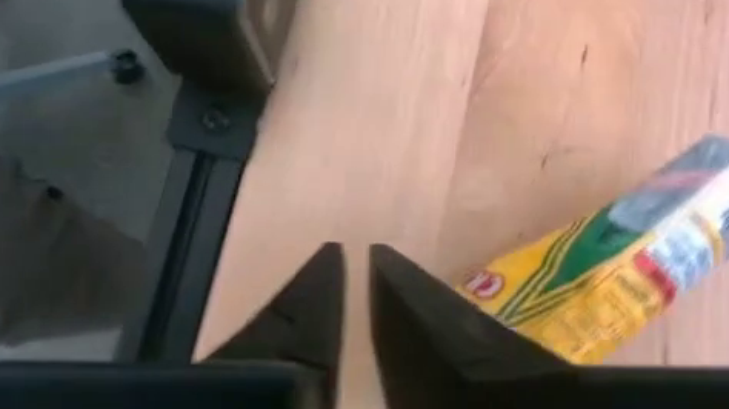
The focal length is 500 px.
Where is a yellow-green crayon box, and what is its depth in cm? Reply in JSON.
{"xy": [577, 289], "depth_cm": 10.8}
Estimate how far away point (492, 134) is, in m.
0.143
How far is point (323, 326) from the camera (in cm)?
6.8
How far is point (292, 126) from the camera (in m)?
0.143
